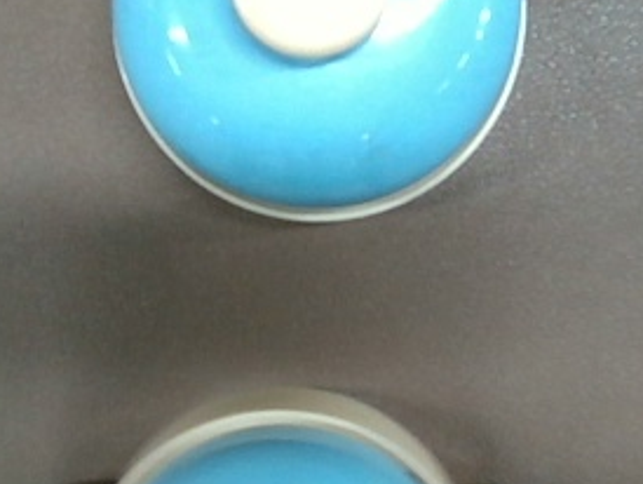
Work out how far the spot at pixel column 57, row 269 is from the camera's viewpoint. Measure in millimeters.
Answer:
About 150 millimetres.
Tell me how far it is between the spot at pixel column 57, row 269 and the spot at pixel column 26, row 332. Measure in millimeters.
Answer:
Roughly 12 millimetres in a straight line.
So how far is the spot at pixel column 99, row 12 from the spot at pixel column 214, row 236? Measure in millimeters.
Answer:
About 41 millimetres.
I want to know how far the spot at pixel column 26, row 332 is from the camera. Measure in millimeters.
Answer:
Roughly 150 millimetres from the viewpoint.
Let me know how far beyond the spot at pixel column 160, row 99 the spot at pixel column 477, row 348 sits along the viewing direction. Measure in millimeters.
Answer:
29 millimetres more distance.
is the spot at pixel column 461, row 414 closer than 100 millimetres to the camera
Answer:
no
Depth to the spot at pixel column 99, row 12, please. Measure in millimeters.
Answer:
Estimated at 146 millimetres.
